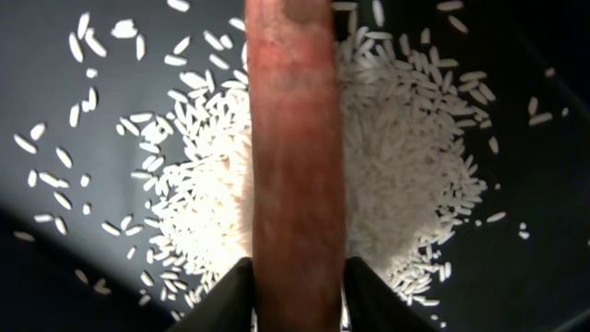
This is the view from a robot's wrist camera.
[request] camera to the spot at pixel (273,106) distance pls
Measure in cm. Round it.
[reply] 7 centimeters.
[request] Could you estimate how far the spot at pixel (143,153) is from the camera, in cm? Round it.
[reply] 10 centimeters.
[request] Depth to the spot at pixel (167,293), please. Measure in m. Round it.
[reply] 0.12 meters.
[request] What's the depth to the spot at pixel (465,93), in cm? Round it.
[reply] 9 centimeters.
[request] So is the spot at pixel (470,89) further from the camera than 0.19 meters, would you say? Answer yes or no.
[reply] No.
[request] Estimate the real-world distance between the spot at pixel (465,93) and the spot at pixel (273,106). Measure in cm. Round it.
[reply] 6 centimeters.
